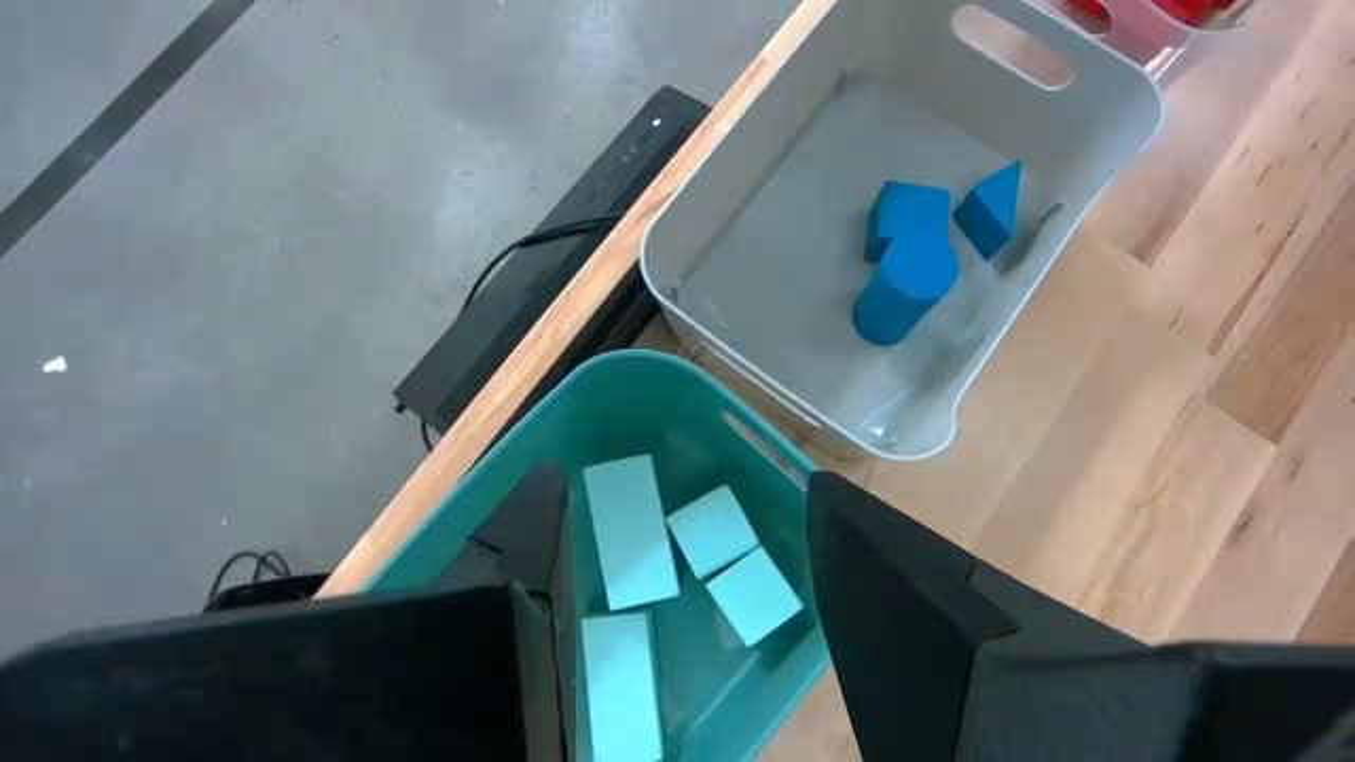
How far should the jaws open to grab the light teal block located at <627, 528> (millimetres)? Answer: I'd put it at 29 mm.
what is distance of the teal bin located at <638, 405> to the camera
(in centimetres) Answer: 29.1 cm from the camera.
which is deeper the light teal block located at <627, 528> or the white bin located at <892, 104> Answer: That would be the white bin.
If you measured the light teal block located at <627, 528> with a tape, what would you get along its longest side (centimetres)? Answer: It's 5.8 cm long.
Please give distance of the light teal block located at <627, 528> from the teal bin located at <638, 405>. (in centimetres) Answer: It's about 5.1 cm.
